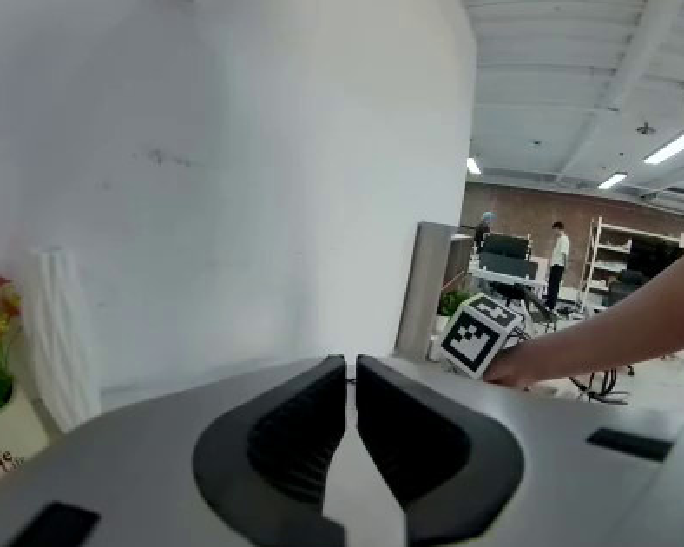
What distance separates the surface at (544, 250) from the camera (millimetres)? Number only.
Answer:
4102
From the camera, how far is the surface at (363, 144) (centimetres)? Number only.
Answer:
59.9
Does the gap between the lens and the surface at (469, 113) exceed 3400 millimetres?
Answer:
No.
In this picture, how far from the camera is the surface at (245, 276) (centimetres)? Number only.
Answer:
43.3
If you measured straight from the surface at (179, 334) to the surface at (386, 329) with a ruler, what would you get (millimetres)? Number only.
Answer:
795
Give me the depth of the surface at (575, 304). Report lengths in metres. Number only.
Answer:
3.775
